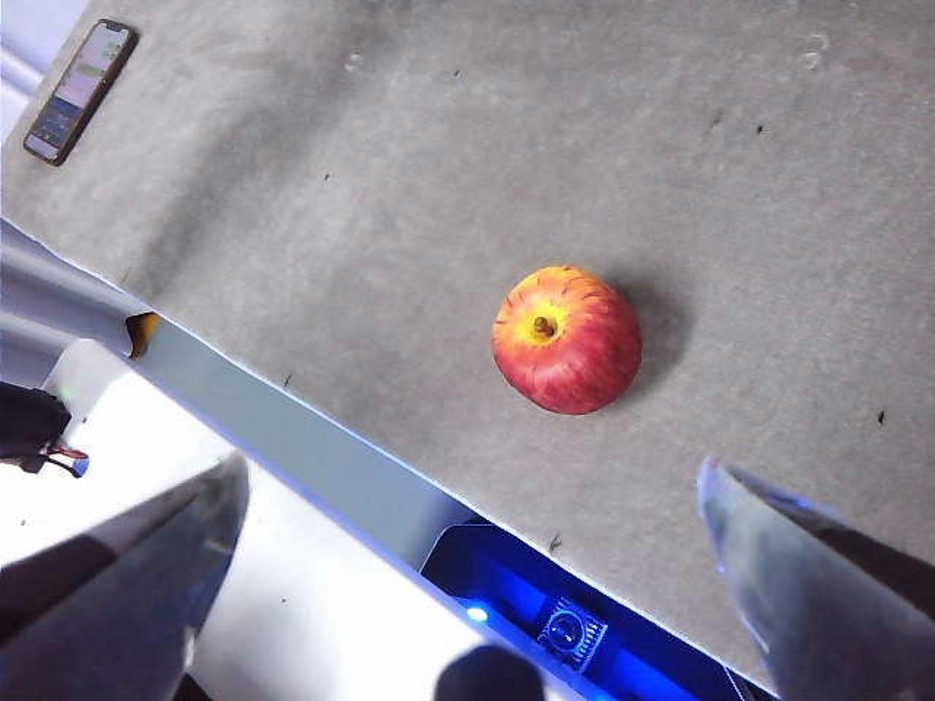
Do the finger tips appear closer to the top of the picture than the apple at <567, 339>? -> No.
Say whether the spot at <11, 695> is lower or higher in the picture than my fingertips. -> Lower.
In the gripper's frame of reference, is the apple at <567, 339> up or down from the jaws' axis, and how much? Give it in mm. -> Down: 33 millimeters.
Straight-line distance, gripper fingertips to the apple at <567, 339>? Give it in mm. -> 174 millimeters.
